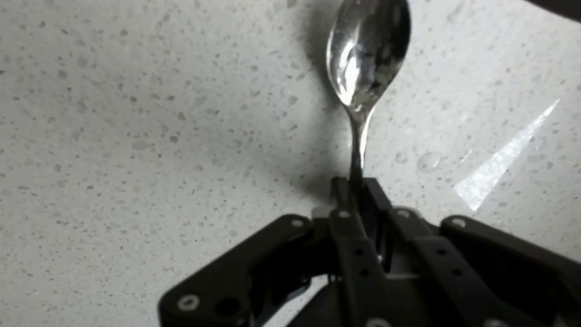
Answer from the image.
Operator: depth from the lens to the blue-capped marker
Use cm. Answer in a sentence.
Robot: The camera can't see the blue-capped marker from here.
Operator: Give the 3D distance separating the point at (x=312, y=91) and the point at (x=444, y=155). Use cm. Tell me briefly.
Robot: Around 7.9 cm.
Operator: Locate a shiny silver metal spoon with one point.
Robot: (x=363, y=86)
